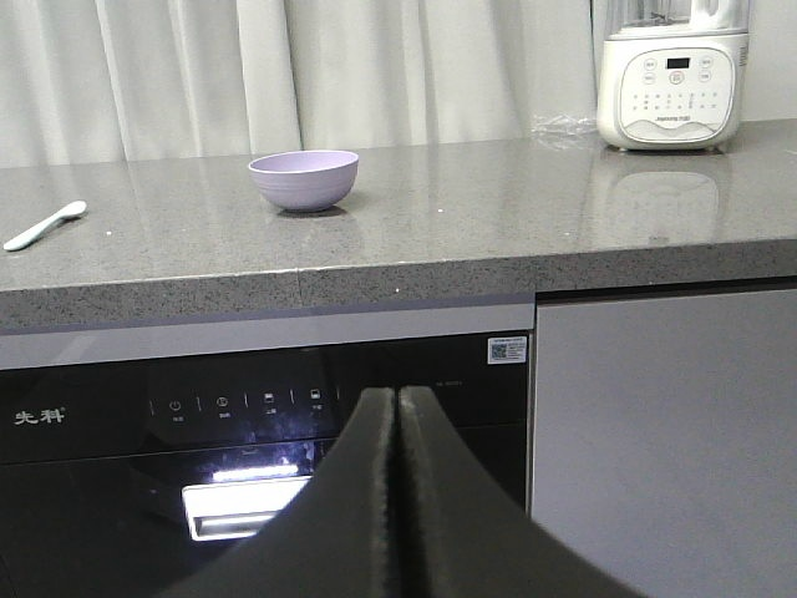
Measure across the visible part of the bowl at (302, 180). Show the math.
Actual size ≈ 11.6 cm
Opposite edges: (253, 180), (354, 180)
Apparent size = 354 - 253 = 101 px
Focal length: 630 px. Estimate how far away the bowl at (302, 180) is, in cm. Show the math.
Distance from the camera = focal length · actual size / apparent size = 630 · 11.6 / 101 = 72.4 cm
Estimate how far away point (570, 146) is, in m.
1.06
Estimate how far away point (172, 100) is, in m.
1.14
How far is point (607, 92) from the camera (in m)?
0.96
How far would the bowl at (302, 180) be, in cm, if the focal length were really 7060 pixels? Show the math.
Distance from the camera = focal length · actual size / apparent size = 7060 · 11.6 / 101 = 810.9 cm
